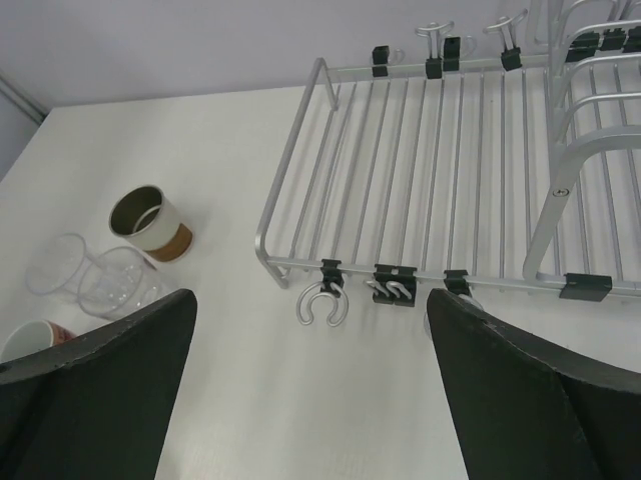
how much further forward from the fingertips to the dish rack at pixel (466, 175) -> around 28.8 cm
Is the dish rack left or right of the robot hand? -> right
